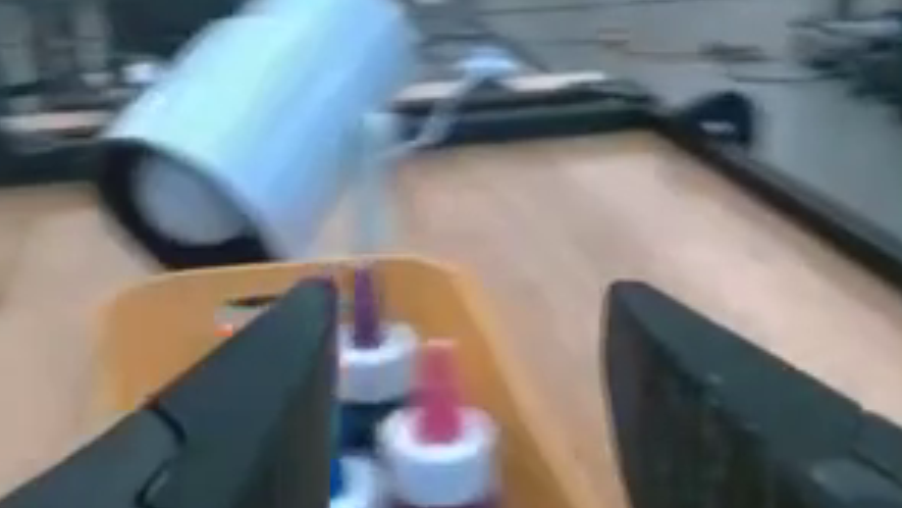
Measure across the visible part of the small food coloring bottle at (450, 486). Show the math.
Real size ≈ 2.7 cm
Edge pixels: (392, 486), (496, 486)
Apparent size = 496 - 392 = 104 px
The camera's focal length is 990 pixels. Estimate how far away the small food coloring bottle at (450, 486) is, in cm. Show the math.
Distance from the camera = focal length · real size / apparent size = 990 · 2.7 / 104 = 25.7 cm
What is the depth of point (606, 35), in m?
3.800
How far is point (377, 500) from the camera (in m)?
0.239
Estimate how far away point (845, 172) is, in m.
3.125
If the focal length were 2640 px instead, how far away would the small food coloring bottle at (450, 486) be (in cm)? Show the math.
Distance from the camera = focal length · real size / apparent size = 2640 · 2.7 / 104 = 68.5 cm
